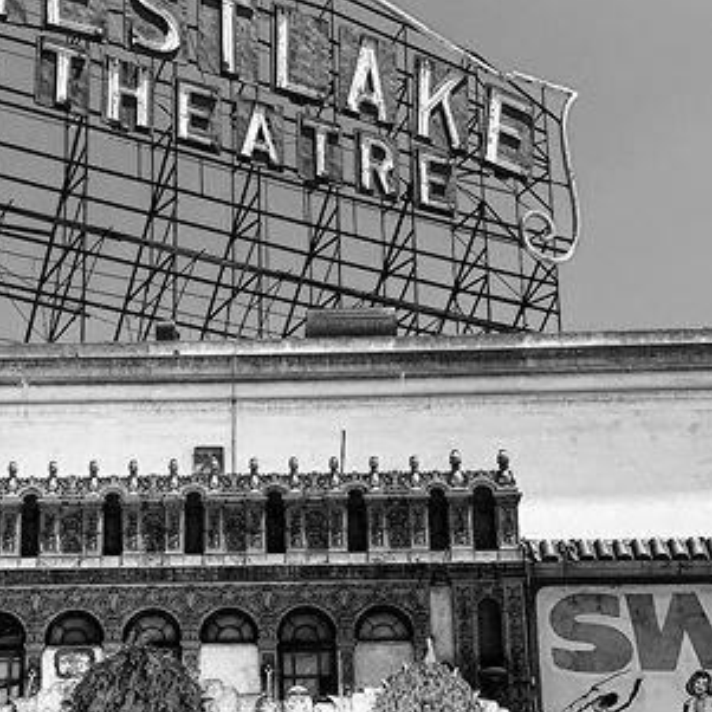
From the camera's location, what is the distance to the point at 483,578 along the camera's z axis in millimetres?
29495

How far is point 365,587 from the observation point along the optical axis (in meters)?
29.4

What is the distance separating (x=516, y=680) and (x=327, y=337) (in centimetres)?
786

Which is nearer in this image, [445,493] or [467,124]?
[445,493]

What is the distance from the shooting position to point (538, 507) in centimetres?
3128

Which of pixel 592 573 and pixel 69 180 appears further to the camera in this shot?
pixel 69 180

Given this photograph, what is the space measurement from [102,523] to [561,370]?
26.4ft

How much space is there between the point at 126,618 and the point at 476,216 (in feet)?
40.1

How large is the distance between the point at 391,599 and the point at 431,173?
10.6 m

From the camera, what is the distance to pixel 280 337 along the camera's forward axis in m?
34.2

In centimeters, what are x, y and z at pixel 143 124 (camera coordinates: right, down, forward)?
(-383, -416, 3542)

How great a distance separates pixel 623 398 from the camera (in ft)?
106

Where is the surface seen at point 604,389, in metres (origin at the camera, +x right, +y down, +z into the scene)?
(4.05, 0.55, 32.33)

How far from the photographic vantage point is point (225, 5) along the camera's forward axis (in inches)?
1407

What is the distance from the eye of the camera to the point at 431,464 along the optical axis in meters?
31.5

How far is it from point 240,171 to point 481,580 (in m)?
11.2

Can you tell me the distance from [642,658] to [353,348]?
6894 millimetres

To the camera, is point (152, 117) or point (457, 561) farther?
point (152, 117)

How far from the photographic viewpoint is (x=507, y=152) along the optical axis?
123ft

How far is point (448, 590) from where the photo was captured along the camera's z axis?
29419 millimetres

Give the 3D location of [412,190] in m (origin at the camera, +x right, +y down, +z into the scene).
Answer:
(1.05, -3.07, 36.96)
